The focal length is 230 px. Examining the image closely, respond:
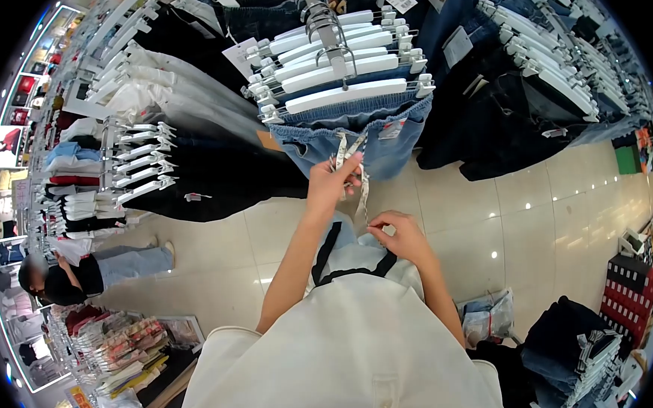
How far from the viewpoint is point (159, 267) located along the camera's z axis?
5.698 ft

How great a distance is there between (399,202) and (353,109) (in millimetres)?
1228

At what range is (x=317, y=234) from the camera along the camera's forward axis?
0.399 metres

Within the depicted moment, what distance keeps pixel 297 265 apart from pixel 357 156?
22.0 cm

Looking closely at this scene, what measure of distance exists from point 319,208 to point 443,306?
0.297 metres

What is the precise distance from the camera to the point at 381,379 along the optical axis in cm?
17.5

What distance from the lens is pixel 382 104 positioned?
38.9cm

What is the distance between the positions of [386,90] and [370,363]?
388 millimetres

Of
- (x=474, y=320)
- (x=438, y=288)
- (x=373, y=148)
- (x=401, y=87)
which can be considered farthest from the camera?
(x=474, y=320)

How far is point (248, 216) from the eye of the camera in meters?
1.612

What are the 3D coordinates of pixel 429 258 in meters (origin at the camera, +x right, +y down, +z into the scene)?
(0.193, 0.098, 0.389)

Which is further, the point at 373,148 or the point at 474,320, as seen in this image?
the point at 474,320

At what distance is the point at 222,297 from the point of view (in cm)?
168.5

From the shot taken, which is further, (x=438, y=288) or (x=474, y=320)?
(x=474, y=320)

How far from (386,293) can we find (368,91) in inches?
13.16

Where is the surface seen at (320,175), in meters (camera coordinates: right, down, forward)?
(-0.010, -0.050, 0.399)

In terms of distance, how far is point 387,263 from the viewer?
463mm

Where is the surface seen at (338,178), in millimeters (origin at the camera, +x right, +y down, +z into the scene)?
(21, -45, 397)

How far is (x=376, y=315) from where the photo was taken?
0.289 metres

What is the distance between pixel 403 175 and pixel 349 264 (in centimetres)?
112.6

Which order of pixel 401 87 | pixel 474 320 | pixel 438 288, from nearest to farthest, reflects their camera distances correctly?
1. pixel 401 87
2. pixel 438 288
3. pixel 474 320

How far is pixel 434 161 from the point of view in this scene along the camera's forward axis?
3.695 feet
